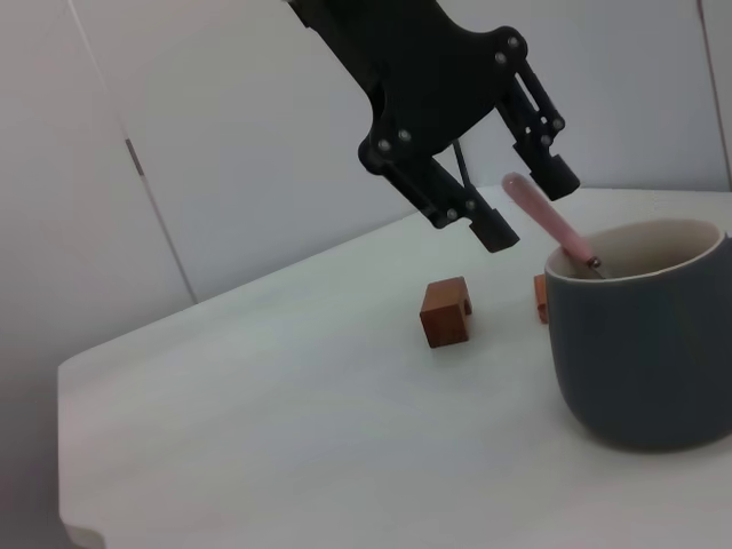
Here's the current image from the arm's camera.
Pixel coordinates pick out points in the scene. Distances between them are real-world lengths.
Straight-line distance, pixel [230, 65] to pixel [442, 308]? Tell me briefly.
Straight line: 49.3 cm.

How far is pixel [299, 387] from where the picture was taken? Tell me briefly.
Close to 51.0 cm.

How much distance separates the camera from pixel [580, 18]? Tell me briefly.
70.4 cm.

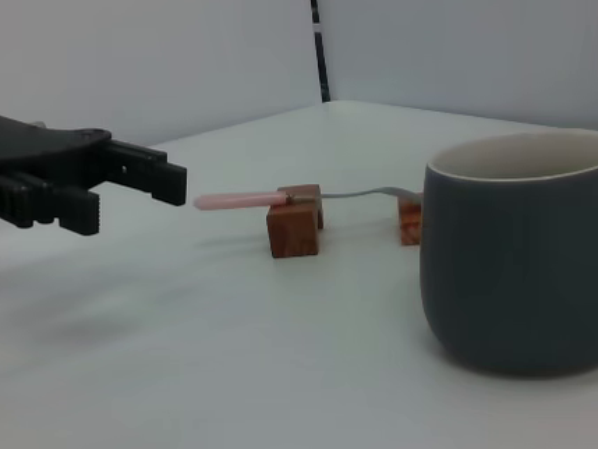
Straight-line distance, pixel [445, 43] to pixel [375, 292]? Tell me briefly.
Straight line: 44.7 cm.

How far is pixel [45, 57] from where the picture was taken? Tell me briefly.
Close to 85.3 cm.

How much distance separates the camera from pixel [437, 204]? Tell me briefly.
35.8 cm.

